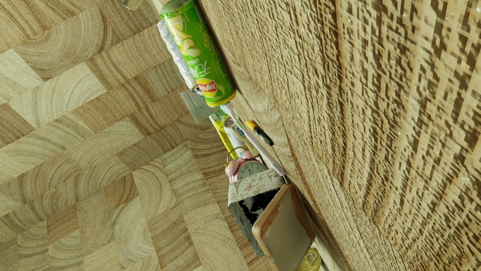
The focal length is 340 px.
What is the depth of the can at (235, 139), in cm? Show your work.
Edge pixels: (226, 118), (243, 152)
True span parallel to the image plane: about 11.1 cm
Span in pixels = sqrt((243 - 226)^2 + (152 - 118)^2) = 38 px
Depth = focal length * true span / span in pixels = 340 * 11.1 / 38 = 99.3 cm
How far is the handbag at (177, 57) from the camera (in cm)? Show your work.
Edge pixels: (159, 21), (197, 93)
True span parallel to the image plane: about 21.1 cm
Span in pixels = sqrt((197 - 159)^2 + (93 - 21)^2) = 81 px
Depth = focal length * true span / span in pixels = 340 * 21.1 / 81 = 88.6 cm
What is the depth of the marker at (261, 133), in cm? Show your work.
Edge pixels: (246, 120), (273, 145)
True span parallel to the image plane: about 7.6 cm
Span in pixels = sqrt((273 - 246)^2 + (145 - 120)^2) = 37 px
Depth = focal length * true span / span in pixels = 340 * 7.6 / 37 = 69.8 cm
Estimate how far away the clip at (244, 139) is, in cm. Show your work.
Edge pixels: (234, 127), (258, 155)
True span parallel to the image plane: about 10.2 cm
Span in pixels = sqrt((258 - 234)^2 + (155 - 127)^2) = 37 px
Depth = focal length * true span / span in pixels = 340 * 10.2 / 37 = 93.7 cm
